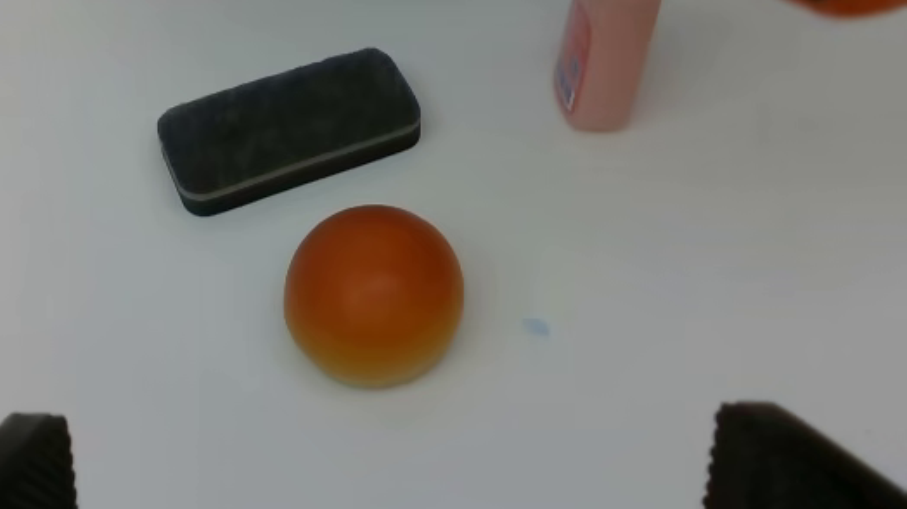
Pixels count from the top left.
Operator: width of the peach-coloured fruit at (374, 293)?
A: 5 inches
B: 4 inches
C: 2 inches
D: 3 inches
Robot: D
